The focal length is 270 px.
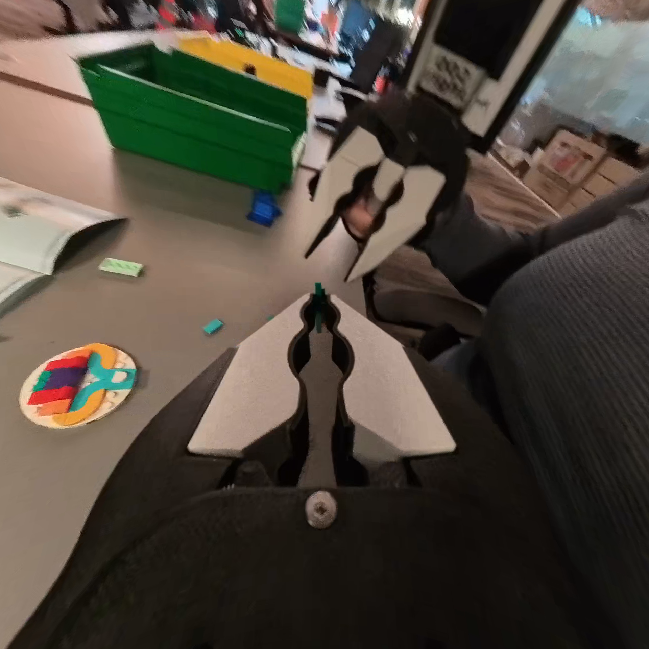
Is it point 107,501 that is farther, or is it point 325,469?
point 325,469

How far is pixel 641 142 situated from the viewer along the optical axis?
10.419 ft

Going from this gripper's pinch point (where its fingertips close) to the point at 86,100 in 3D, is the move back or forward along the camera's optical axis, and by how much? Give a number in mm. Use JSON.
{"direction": "forward", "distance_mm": 338}

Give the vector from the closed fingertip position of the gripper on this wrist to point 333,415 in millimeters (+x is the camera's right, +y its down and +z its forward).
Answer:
(8, 94, 83)

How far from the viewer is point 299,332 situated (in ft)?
0.34

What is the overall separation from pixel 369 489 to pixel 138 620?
39 millimetres

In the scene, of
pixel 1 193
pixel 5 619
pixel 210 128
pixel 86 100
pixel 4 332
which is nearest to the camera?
pixel 5 619

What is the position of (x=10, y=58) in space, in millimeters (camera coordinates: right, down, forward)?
(-589, -499, 511)

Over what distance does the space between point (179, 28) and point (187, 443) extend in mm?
5153

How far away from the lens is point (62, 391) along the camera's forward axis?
0.18 metres

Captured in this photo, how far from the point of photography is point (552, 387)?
177 millimetres

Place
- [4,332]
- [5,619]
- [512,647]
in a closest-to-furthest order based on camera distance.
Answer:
[512,647] < [5,619] < [4,332]

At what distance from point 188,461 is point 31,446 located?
0.19 meters

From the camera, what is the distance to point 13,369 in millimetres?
192

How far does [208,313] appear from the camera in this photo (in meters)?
0.27

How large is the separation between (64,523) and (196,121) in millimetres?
458

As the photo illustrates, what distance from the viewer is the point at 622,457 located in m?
0.14

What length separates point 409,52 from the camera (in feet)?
1.75

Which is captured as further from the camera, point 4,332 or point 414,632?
point 4,332

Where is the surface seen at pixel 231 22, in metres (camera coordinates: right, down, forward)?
(-1.052, -3.409, 3.077)

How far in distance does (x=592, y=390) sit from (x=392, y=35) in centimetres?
223.6

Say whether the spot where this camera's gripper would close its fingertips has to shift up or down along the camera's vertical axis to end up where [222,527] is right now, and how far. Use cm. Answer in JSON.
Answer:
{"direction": "down", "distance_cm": 5.1}

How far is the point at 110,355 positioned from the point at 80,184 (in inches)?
10.89

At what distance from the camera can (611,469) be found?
0.453 feet

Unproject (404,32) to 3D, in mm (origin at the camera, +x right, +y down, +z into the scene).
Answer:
(462, -1693, 1579)

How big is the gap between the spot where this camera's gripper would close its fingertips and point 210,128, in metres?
0.39
